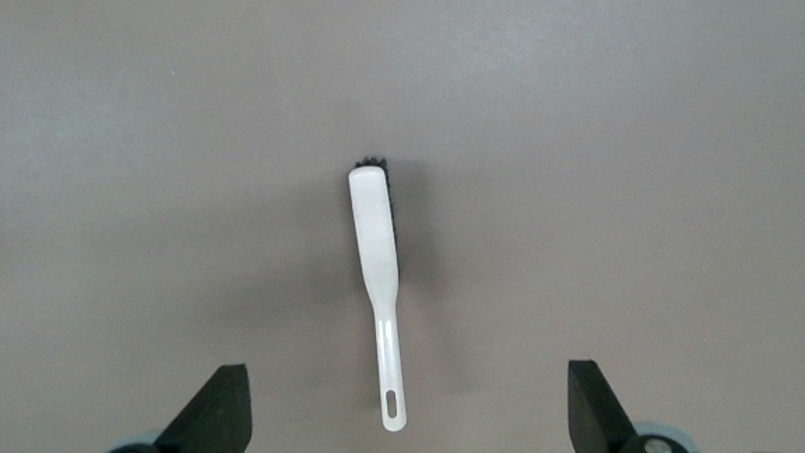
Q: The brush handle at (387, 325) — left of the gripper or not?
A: Yes.
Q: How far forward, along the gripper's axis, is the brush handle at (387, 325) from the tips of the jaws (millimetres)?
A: About 399 millimetres.
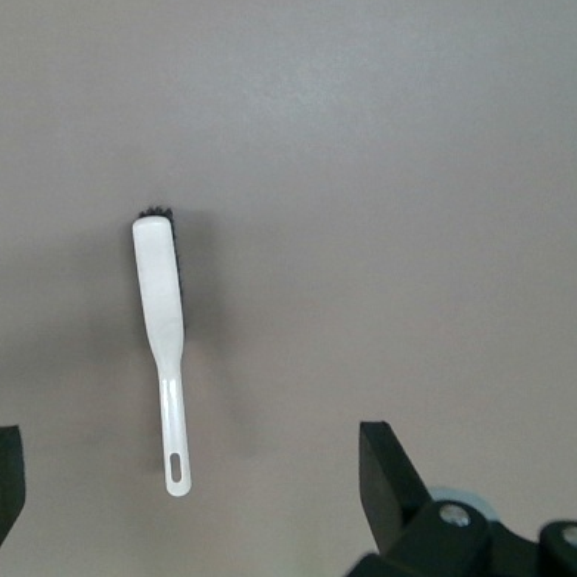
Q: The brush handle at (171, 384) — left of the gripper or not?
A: Yes.
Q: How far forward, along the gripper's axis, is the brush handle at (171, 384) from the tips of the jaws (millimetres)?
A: About 398 millimetres.
